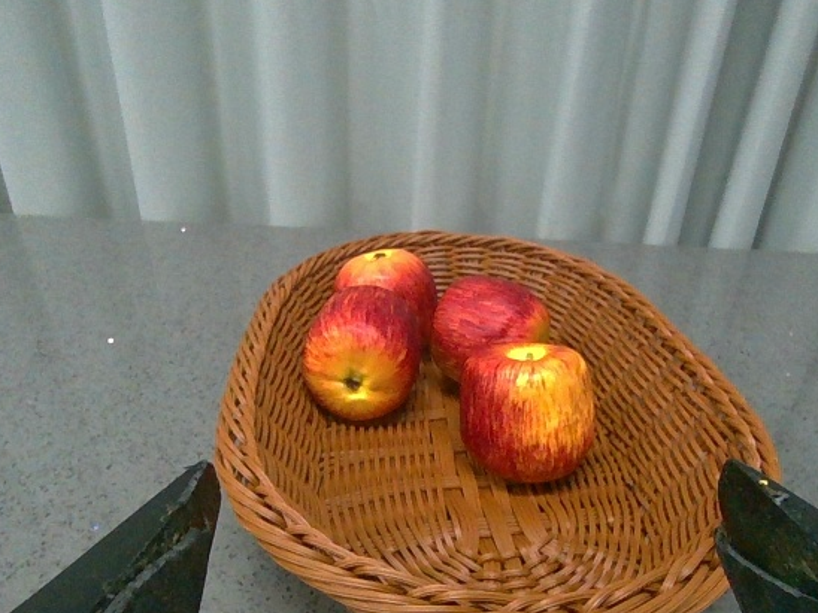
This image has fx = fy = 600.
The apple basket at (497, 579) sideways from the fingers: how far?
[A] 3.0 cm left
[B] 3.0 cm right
[B] 3.0 cm right
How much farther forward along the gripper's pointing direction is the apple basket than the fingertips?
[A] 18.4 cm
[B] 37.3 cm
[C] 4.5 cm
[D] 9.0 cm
[D] 9.0 cm
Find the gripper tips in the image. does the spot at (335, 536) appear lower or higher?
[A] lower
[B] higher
[A] lower
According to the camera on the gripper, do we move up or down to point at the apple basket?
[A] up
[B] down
[B] down
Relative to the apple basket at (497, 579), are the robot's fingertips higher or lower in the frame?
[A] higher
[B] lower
[A] higher
